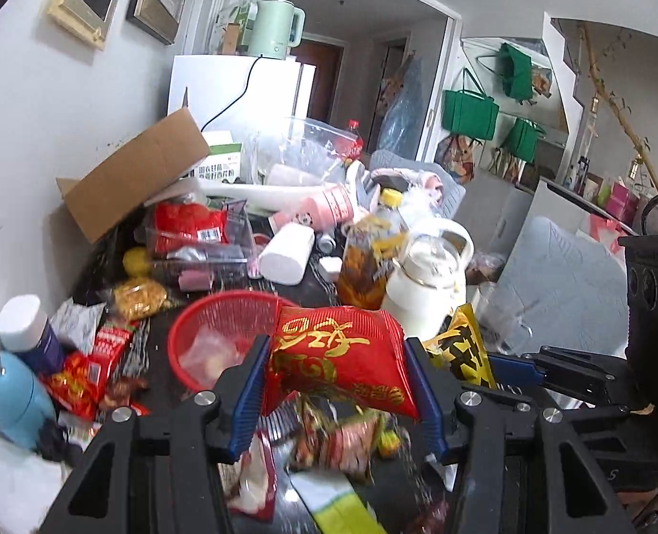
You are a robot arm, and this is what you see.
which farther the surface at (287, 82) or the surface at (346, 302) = surface at (287, 82)
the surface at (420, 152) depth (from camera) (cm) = 193.3
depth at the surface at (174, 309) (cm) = 40.6
